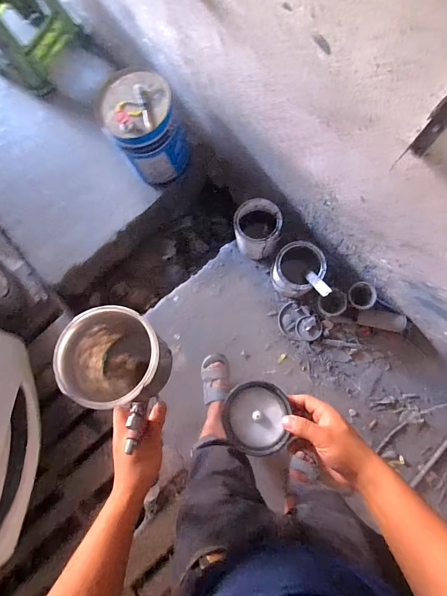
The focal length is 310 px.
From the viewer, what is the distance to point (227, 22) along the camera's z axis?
731 mm

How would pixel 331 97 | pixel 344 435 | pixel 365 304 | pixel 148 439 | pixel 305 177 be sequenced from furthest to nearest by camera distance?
1. pixel 365 304
2. pixel 305 177
3. pixel 331 97
4. pixel 148 439
5. pixel 344 435

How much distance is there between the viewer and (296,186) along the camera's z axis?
1064mm

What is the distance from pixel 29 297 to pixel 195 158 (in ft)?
3.24

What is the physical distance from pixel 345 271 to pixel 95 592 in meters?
1.15

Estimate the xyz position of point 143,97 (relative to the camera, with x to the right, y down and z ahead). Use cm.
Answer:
(-27.9, -70.3, 107.9)

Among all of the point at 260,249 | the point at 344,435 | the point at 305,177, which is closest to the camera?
the point at 344,435

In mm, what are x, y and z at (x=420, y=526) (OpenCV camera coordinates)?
(206, 239, 322)

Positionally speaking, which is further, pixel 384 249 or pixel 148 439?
pixel 384 249

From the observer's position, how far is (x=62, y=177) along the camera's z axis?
4.875ft

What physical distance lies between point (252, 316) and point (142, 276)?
660 millimetres

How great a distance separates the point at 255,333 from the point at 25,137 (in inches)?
59.51

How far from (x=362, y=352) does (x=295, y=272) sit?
40.7cm

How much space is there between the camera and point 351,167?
76.2cm

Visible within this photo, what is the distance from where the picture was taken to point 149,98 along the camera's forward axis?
1.08m

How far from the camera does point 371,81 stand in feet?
1.75

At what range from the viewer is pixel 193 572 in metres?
0.46

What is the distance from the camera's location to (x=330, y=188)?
89.9cm

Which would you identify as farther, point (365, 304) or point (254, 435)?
point (365, 304)

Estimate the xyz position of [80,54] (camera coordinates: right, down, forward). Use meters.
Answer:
(-0.707, -1.207, 1.522)

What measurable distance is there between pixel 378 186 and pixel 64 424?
1529 millimetres

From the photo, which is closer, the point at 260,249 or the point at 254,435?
the point at 254,435

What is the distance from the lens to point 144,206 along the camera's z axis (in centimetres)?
149.3
